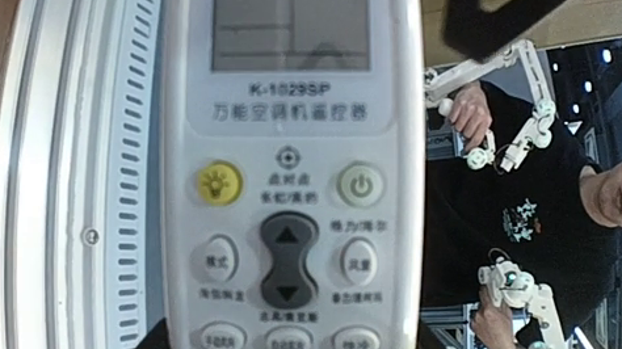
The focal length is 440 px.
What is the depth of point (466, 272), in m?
0.82
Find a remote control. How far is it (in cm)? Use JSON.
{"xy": [293, 130], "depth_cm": 7.6}
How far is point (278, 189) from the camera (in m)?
0.07
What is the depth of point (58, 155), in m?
0.26
